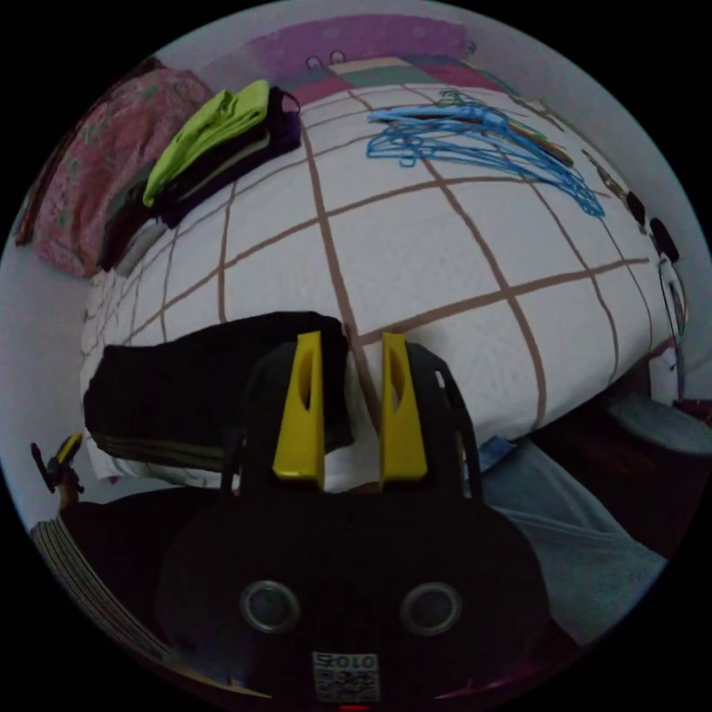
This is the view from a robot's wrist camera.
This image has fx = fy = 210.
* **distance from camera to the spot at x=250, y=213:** 30 cm
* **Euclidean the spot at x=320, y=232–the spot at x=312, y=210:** 6 cm
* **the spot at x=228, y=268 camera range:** 29 cm
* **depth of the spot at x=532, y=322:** 19 cm
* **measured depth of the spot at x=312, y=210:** 27 cm
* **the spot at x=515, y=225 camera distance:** 21 cm
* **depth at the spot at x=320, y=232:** 26 cm
